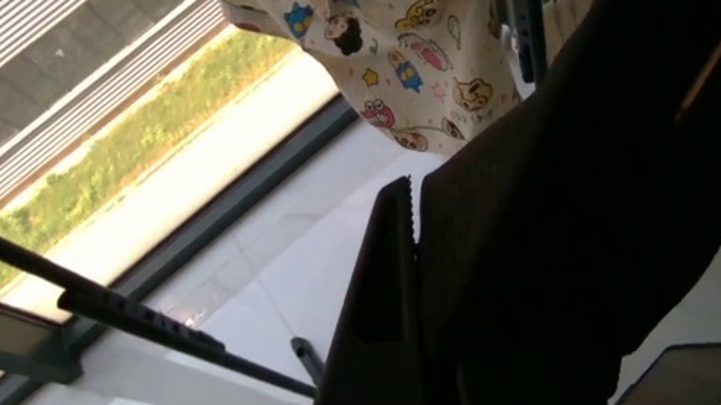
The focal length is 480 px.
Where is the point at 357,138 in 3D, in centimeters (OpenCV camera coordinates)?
(-0.4, -15.9, 118.2)

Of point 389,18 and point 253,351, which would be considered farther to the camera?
point 253,351

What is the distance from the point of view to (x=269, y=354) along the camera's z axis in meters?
0.99

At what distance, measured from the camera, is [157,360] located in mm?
1057

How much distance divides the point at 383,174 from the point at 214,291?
47.7 cm

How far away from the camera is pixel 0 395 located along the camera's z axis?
108.8 cm

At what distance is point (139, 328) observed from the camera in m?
0.56

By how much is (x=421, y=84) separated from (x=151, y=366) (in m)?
0.91

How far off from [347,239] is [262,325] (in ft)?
0.85

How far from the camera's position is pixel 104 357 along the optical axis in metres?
1.11

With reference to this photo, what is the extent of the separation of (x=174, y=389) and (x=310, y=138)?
0.64m

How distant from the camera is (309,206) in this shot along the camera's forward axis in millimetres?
1136

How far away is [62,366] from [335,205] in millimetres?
697

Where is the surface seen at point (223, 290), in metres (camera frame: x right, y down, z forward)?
(-0.313, 0.202, 1.100)

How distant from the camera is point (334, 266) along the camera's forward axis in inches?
40.75

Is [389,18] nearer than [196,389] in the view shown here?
Yes

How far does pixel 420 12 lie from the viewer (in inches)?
14.56

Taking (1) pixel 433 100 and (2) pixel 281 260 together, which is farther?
(2) pixel 281 260

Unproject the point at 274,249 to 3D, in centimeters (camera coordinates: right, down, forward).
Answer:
(-19.7, 10.8, 110.9)

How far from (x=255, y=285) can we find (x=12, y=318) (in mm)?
512

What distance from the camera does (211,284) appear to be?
112.1 cm
